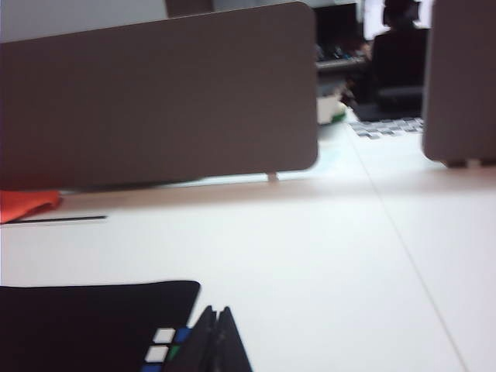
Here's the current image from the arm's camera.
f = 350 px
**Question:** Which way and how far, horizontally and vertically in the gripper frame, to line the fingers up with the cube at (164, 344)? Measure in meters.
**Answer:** Left 0.068 meters / down 0.189 meters.

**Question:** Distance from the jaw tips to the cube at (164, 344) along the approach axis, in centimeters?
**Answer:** ~12.1 centimeters.

